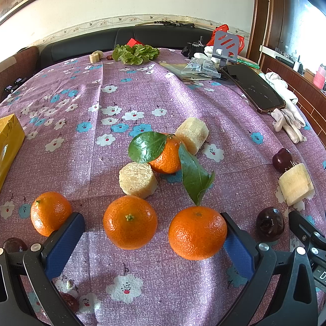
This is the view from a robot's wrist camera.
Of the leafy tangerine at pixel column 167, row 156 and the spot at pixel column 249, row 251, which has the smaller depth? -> the spot at pixel column 249, row 251
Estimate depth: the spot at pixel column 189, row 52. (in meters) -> 0.392m from the camera.
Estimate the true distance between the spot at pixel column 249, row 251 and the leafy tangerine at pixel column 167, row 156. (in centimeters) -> Around 8.6cm, point to point.
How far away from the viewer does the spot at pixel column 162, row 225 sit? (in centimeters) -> Around 10.9cm.
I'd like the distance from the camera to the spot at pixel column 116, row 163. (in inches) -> It's 5.5in away.
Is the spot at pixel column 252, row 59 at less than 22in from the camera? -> Nope
